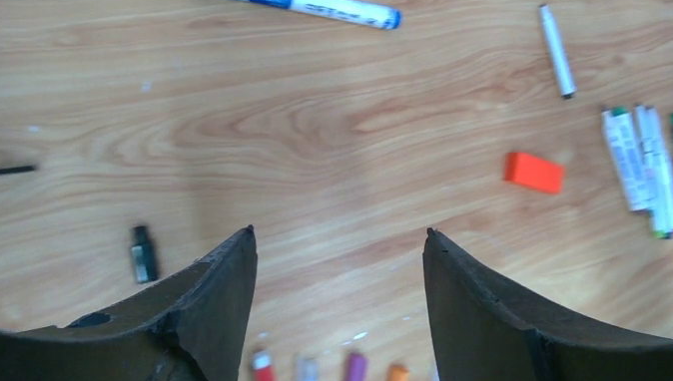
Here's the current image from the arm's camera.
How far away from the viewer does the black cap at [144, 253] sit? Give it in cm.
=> 25.3 centimetres
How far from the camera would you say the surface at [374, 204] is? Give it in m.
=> 0.315 metres
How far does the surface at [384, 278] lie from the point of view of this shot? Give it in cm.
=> 31.7 centimetres
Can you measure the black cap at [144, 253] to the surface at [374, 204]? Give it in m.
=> 0.155 metres
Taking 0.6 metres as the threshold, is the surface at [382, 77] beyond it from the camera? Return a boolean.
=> False
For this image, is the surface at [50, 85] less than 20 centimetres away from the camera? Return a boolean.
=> False
